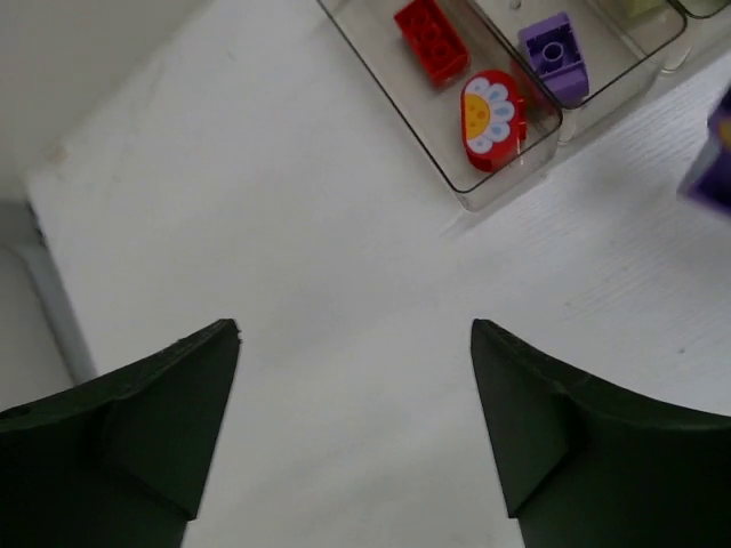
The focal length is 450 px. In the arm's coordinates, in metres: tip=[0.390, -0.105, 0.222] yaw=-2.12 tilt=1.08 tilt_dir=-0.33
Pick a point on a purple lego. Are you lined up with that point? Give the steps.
Purple lego: pixel (549, 40)
Going straight down, the gripper lands at: (461, 338)
Error right in the image ~ 0.074 m
Error up in the image ~ 0.205 m
Image right, in the arm's axes = (cos(yaw), sin(yaw)) = (cos(-2.12), sin(-2.12)) = (-0.522, -0.853)
Image up, in the arm's axes = (-sin(yaw), cos(yaw)) = (0.853, -0.522)
Move = error right * image right + error up * image up = 0.074 * (-0.522, -0.853) + 0.205 * (0.853, -0.522) = (0.136, -0.170) m
New position = tip + move = (0.390, -0.105) + (0.136, -0.170) = (0.526, -0.275) m
Length of the move = sqrt(0.136**2 + (-0.170)**2) = 0.218 m
Lined up (within 0.02 m)? 0.218 >= 0.02, so no
